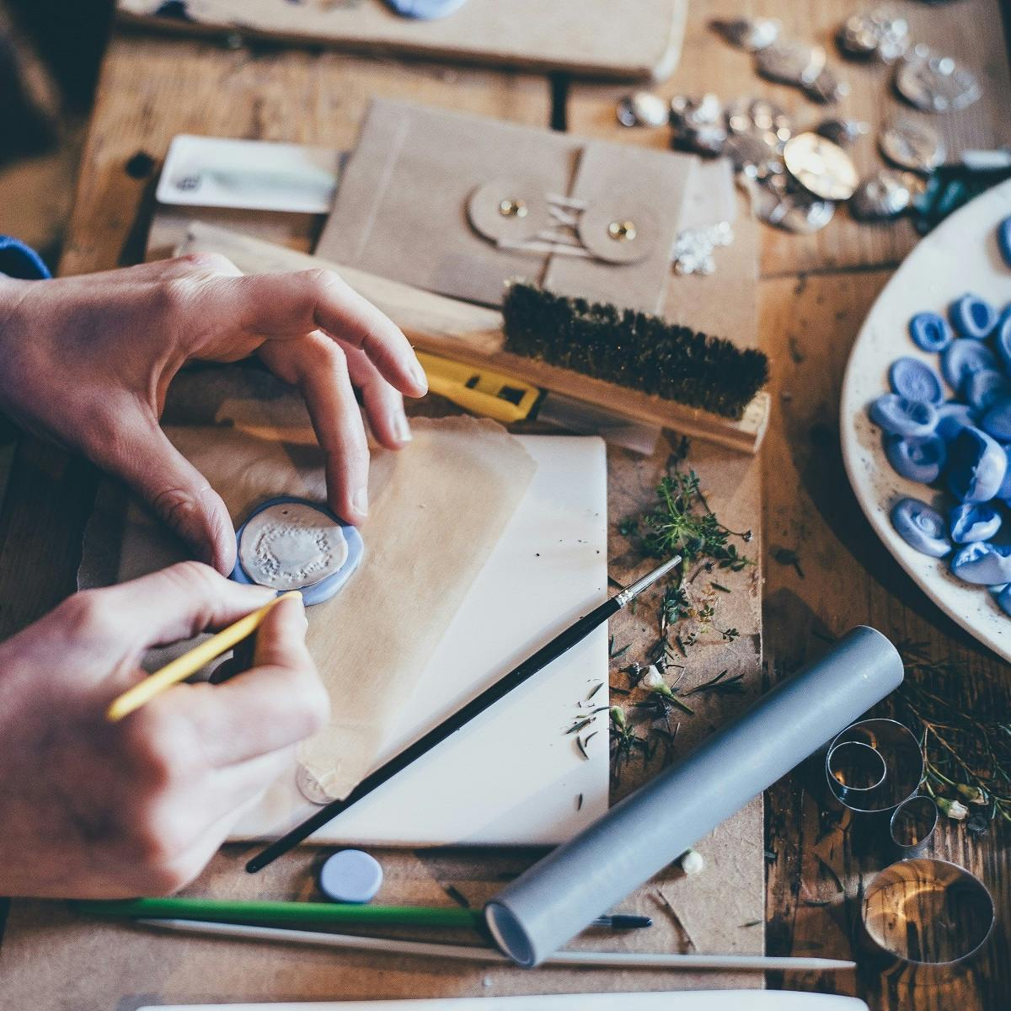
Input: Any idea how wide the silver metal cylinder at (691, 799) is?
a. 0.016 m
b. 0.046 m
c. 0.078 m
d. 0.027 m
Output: d. 0.027 m
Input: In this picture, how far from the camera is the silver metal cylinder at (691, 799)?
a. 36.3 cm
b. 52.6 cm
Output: b. 52.6 cm
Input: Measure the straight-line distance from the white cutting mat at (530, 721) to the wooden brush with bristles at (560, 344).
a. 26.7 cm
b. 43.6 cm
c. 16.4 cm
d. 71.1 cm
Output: c. 16.4 cm
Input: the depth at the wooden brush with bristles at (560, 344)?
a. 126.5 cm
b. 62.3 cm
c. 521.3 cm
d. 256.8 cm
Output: b. 62.3 cm
